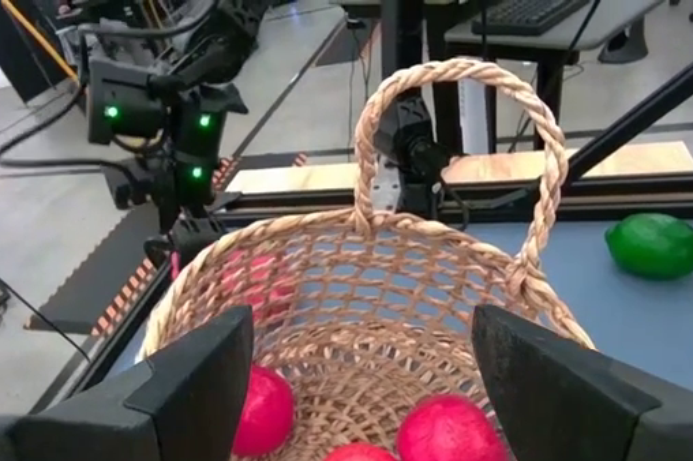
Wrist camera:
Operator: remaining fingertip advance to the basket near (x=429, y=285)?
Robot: 24.7 centimetres.
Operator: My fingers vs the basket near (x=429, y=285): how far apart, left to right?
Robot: 8.1 centimetres to the right.
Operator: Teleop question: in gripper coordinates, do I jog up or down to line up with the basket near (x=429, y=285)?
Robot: Down.
